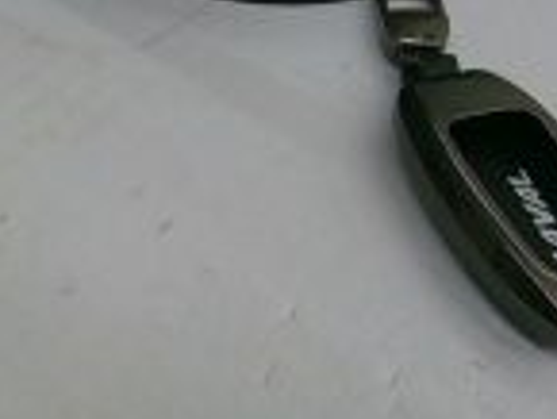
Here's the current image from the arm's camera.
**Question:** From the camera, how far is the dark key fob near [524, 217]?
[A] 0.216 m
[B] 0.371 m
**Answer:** A

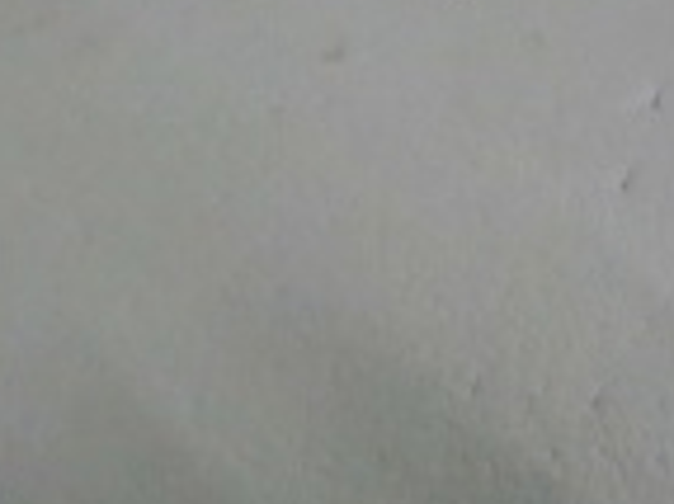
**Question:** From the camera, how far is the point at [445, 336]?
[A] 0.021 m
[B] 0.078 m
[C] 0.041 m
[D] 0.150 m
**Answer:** D

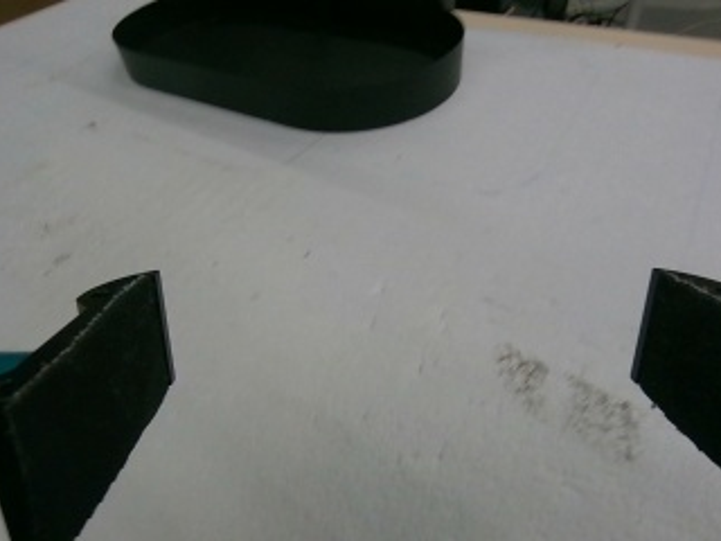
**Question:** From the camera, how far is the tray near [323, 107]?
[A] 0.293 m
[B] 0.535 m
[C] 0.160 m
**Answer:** A

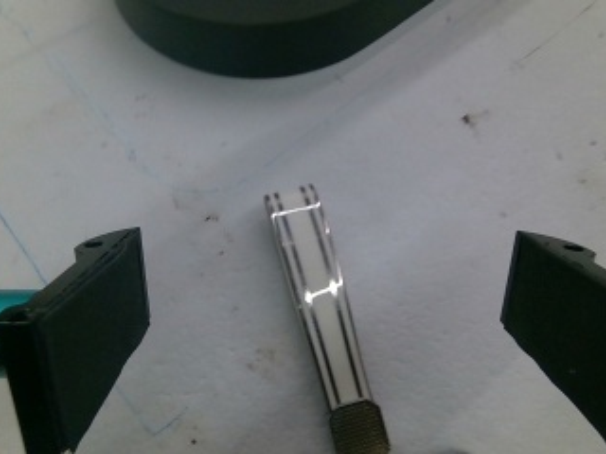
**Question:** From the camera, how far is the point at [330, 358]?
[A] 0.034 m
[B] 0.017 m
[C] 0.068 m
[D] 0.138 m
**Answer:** D

